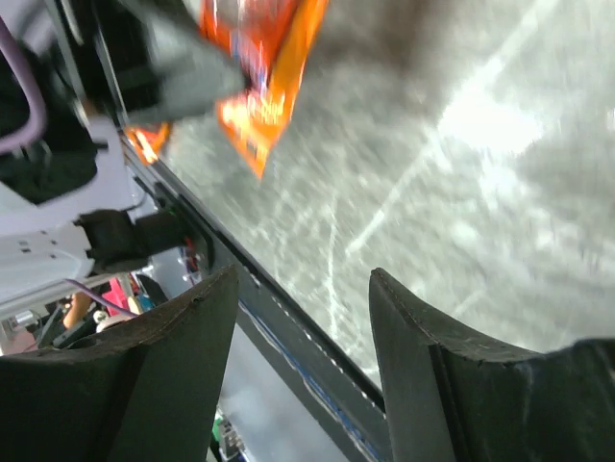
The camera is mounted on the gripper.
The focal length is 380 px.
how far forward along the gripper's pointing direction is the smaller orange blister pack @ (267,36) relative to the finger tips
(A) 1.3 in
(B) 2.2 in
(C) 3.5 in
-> C
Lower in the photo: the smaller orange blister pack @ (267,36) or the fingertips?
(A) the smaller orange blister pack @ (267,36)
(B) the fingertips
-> B
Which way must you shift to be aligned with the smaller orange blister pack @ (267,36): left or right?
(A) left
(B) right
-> A
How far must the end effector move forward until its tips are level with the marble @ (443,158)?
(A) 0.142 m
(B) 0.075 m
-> B
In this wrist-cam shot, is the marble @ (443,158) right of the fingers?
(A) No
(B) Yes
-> B
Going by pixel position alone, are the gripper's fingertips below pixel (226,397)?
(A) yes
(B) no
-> B
